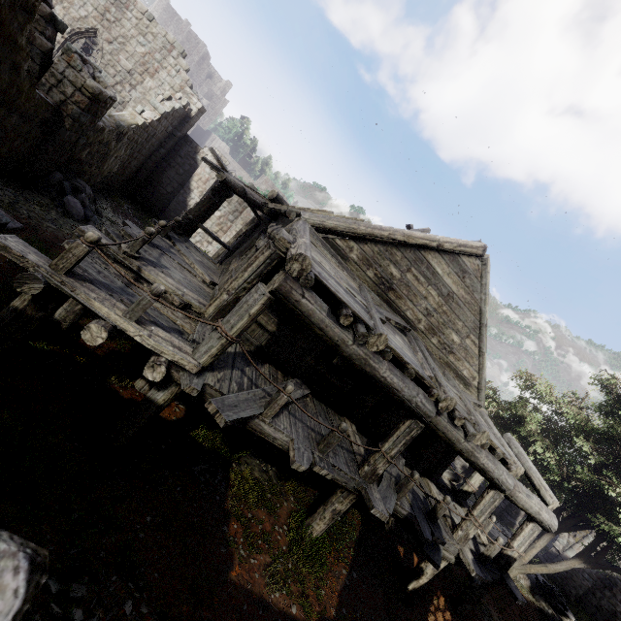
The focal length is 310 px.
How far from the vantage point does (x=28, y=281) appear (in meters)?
4.12

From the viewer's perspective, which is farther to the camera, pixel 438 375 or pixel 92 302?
pixel 438 375

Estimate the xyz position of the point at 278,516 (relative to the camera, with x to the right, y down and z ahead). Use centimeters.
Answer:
(-72, 469, 706)

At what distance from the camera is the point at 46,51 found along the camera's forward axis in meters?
10.3

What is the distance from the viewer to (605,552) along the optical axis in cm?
1285

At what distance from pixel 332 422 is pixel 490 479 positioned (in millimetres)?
4467

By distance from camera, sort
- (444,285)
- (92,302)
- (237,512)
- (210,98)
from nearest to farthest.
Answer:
(92,302) → (237,512) → (444,285) → (210,98)

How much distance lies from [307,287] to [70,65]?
11986mm

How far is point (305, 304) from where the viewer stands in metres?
5.46

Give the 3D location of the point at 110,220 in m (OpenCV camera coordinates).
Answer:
(-9.41, -4.21, 14.58)

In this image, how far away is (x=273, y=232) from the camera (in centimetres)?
801

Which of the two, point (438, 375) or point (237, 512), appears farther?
point (438, 375)

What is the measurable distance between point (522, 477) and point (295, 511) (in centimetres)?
1678

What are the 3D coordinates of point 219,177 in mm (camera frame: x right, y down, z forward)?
(-3022, -4445, 10344)

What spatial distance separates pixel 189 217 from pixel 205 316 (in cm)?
536

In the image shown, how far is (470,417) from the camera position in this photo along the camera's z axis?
308 inches

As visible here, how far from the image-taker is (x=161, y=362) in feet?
15.8

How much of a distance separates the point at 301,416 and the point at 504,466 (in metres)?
6.17

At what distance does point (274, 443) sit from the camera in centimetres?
592

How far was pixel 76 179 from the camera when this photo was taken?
13320 mm

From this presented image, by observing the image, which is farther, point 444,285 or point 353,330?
point 444,285

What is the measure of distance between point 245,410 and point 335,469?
100 inches

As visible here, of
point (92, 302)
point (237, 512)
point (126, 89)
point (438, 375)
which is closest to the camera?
point (92, 302)
